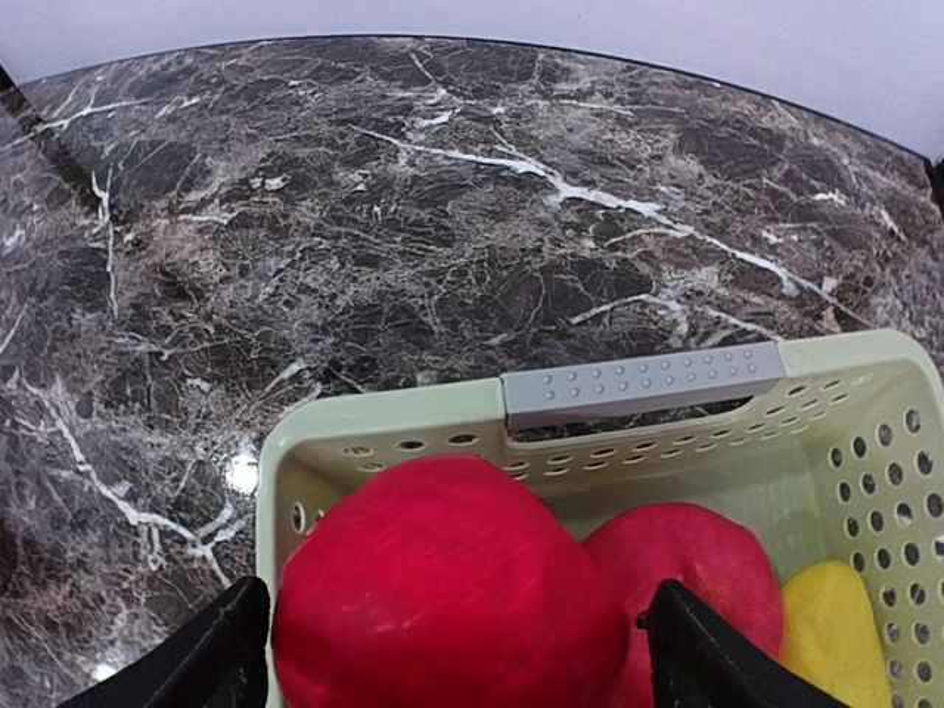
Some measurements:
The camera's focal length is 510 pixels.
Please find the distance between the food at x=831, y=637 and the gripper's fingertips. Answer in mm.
Distance is 135 millimeters.
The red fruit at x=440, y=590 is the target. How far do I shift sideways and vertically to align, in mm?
Translate 3 millimeters to the left and 15 millimeters up.
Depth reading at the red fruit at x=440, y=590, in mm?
Roughly 81 millimeters from the viewpoint.
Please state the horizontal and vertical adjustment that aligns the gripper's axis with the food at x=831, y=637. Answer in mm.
In the gripper frame, pointing the fingers straight at the food at x=831, y=637 calls for a shift of 125 millimeters to the right and 50 millimeters down.
